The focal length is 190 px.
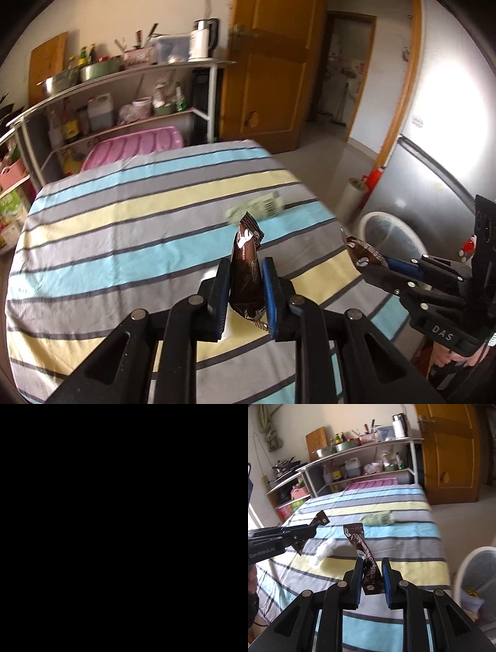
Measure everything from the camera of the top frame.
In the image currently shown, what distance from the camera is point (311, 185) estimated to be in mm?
1305

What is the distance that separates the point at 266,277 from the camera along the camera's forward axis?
0.329ft

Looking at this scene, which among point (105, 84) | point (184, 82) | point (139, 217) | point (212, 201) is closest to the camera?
point (139, 217)

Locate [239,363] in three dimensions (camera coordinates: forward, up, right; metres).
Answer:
(0.137, -0.138, -0.005)

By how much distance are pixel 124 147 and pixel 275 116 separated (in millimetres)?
1047

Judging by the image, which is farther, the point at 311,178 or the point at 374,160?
the point at 374,160

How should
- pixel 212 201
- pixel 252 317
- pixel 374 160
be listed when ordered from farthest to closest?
pixel 374 160
pixel 212 201
pixel 252 317

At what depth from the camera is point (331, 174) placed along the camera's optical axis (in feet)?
4.81

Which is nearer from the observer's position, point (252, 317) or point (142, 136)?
point (252, 317)

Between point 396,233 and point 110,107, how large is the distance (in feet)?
4.58

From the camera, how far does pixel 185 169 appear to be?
13.73 inches

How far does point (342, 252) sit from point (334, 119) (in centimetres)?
347.3

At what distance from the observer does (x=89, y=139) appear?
2.659 ft

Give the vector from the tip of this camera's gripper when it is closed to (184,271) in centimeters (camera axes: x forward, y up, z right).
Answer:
(7.2, -3.0, -6.9)

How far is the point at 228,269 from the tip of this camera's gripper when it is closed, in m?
0.03

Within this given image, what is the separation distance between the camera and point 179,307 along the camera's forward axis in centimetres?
7.3

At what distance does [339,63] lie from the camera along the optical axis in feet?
7.36

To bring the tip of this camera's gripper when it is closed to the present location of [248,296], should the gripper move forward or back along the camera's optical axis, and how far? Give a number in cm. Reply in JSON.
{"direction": "back", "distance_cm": 2.3}

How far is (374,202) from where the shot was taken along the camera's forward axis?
0.69m

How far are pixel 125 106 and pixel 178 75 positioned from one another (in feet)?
1.28

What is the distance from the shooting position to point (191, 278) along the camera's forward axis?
0.647 ft

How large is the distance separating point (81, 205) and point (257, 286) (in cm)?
33.4

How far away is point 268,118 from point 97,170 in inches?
48.38

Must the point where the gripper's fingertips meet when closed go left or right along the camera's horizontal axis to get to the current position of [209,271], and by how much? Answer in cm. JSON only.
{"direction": "left", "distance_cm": 4.0}

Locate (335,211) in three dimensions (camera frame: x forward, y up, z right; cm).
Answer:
(107.9, 1.6, 54.9)

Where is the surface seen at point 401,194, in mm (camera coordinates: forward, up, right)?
(557, 74, 611)

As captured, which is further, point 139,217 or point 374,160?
point 374,160
